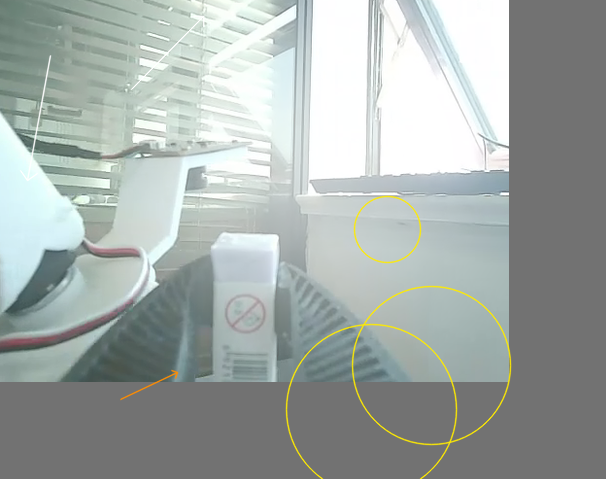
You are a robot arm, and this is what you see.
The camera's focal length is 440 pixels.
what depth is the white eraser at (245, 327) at Maybe 11.7 cm.
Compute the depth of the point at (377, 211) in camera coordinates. Around 55.8 cm.
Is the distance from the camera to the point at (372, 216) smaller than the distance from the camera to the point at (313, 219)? yes
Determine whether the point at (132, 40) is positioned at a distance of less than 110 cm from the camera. yes
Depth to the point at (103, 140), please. I'd estimate 61.6 cm.
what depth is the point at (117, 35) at I'd estimate 62.7 cm.
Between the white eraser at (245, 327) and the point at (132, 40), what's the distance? Roughly 60.4 cm.
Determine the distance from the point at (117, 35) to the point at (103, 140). Approximately 15.1 cm.
